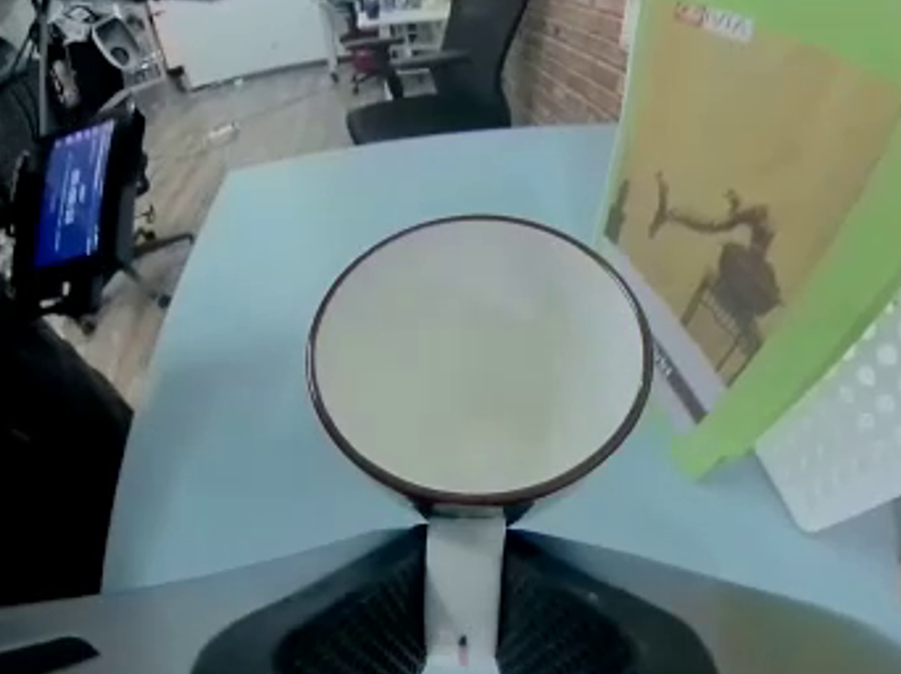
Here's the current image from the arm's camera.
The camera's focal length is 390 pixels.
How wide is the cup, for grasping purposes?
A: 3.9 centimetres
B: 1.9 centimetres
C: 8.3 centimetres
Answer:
C
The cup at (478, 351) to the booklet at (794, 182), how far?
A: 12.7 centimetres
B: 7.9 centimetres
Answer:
A
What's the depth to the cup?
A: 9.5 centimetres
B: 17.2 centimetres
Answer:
A
